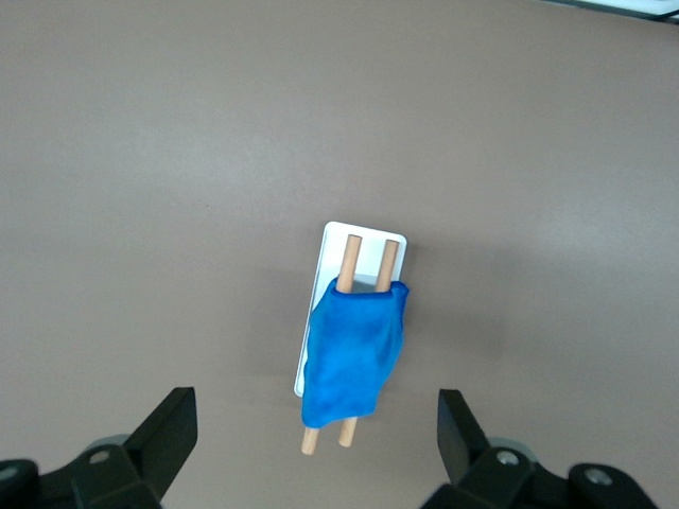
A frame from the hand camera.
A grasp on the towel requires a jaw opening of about 10.6 cm.
